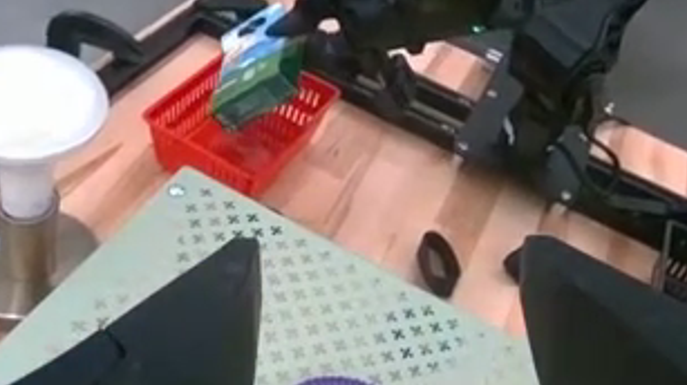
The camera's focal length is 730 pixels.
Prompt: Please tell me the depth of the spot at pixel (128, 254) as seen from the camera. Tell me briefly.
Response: The spot at pixel (128, 254) appears at a camera distance of 15.1 in.

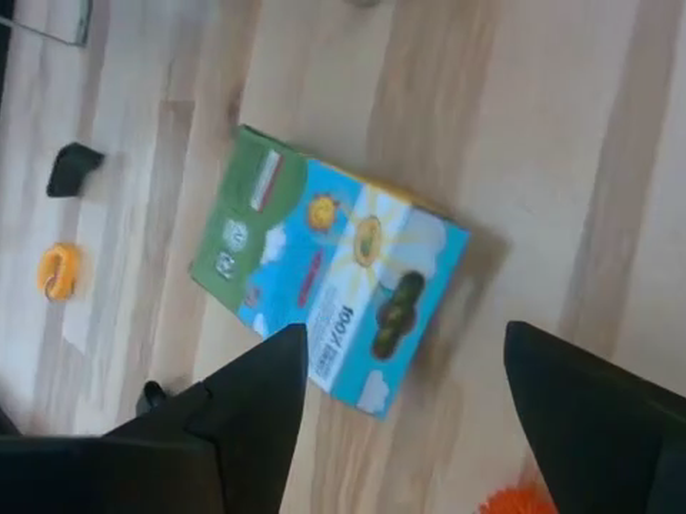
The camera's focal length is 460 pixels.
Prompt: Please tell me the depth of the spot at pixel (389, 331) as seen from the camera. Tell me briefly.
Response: The spot at pixel (389, 331) appears at a camera distance of 5.8 in.

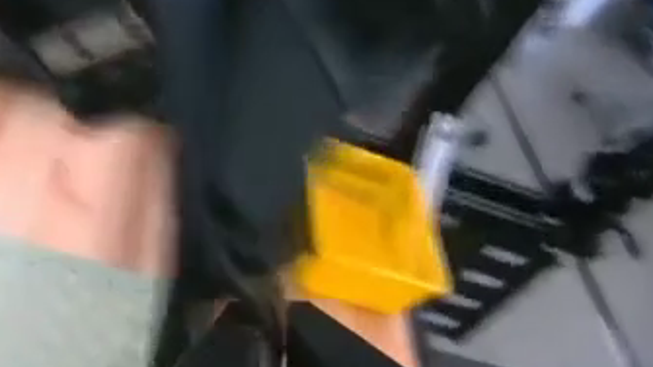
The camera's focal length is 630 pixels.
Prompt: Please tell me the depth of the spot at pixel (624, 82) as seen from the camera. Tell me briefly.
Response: The spot at pixel (624, 82) appears at a camera distance of 156.2 in.

